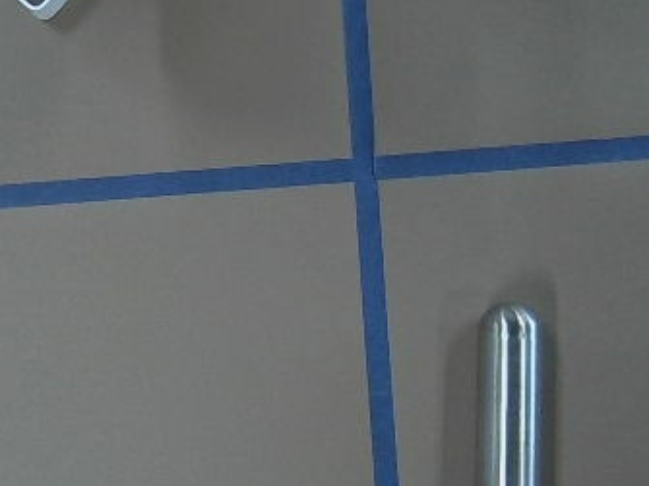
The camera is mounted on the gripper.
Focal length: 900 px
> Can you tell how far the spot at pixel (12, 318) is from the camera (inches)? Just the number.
14.5
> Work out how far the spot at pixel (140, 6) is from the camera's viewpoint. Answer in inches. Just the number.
14.8
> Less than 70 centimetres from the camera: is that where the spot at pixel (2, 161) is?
Yes.
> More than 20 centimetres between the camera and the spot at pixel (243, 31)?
Yes.
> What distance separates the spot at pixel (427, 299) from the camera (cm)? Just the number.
37.8
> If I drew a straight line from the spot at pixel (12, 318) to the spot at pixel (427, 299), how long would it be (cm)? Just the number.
17.4
